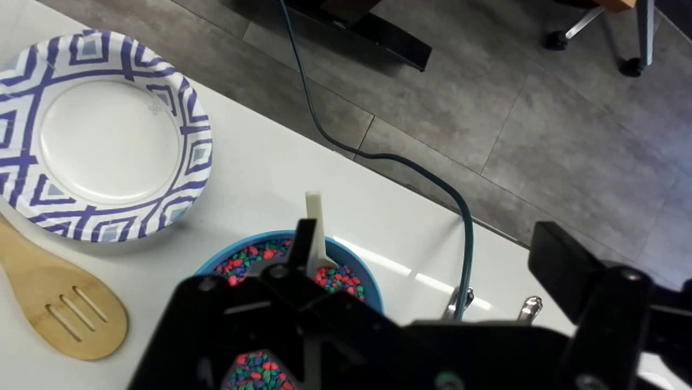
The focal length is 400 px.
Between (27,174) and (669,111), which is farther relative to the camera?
(669,111)

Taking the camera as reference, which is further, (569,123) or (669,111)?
(669,111)

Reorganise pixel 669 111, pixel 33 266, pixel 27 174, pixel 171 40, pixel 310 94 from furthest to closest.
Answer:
pixel 669 111, pixel 310 94, pixel 171 40, pixel 33 266, pixel 27 174

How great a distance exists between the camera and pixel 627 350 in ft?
0.26

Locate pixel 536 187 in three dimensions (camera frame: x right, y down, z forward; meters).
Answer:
(0.723, -0.036, 1.532)

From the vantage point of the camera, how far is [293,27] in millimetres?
1171

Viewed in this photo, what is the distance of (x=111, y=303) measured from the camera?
336 millimetres

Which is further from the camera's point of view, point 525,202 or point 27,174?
point 525,202

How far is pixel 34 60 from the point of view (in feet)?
0.89

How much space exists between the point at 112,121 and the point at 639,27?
1751 millimetres

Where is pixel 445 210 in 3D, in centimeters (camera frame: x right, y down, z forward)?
(10.4, 1.5, 42.6)

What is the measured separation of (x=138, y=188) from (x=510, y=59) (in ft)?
4.57

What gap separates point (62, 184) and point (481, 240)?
40.1 centimetres

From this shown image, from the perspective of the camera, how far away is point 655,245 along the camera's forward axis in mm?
1760

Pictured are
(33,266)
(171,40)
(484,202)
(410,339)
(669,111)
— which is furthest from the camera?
(669,111)

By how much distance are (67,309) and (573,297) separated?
36.8 centimetres

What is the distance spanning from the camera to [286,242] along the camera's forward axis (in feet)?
1.08

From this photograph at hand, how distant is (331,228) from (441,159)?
1.08 meters

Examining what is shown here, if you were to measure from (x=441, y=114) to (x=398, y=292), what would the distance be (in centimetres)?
105.3

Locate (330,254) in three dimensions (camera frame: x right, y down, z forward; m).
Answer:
(-0.016, 0.050, 0.343)

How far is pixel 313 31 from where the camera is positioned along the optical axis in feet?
3.90

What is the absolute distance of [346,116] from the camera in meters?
1.27

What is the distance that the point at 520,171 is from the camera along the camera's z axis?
4.923 feet
